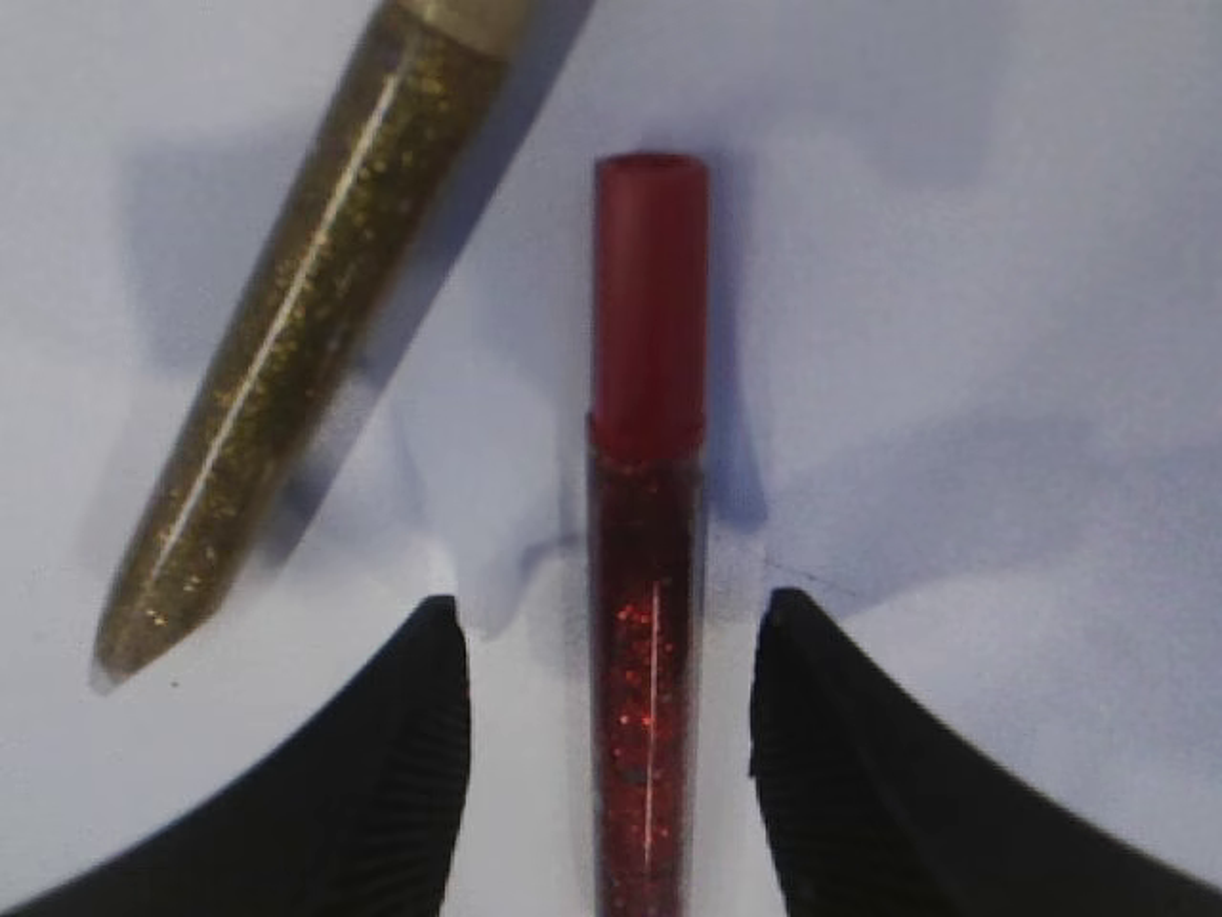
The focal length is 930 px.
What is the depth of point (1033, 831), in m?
0.069
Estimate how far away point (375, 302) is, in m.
0.106
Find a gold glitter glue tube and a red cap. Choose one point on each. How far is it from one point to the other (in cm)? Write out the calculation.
Gold glitter glue tube: at (426, 67), depth ≈ 9.1 cm
Red cap: at (652, 256), depth ≈ 9.6 cm
Gap in the image plane ≈ 2.8 cm
Depth gap = 9.6 - 9.1 = 0.5 cm
Total distance = sqrt(gap in the image plane^2 + depth gap^2) = sqrt(2.8^2 + 0.5^2) = 2.8 cm
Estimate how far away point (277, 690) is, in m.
0.143
